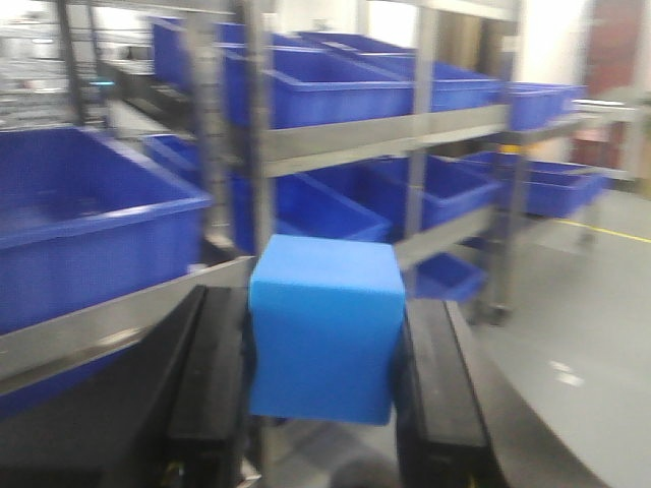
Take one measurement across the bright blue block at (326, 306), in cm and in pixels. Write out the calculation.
True size ≈ 4.3 cm
Endpoints: (318, 418), (332, 240)
Apparent size = √((332 - 318)² + (418 - 240)²) = 179 px
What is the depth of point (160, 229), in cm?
77.9
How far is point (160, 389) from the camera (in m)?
0.08
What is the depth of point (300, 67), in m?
1.53
